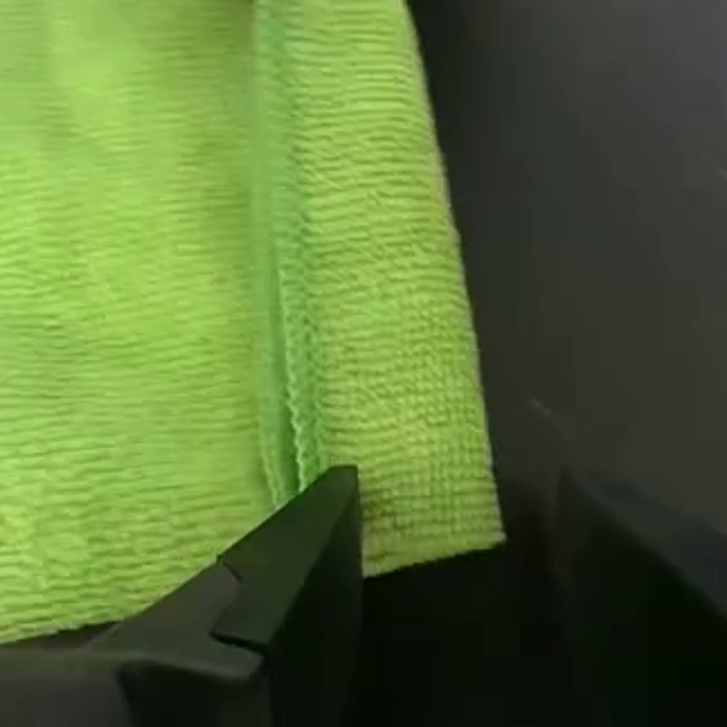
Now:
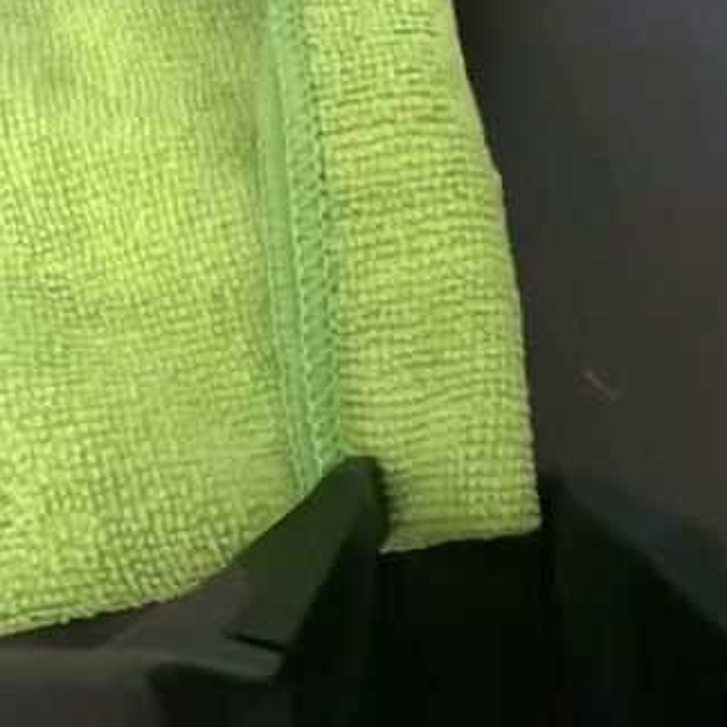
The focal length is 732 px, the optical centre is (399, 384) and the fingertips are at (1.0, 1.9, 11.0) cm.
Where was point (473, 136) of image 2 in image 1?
[437, 196]
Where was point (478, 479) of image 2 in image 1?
[451, 498]
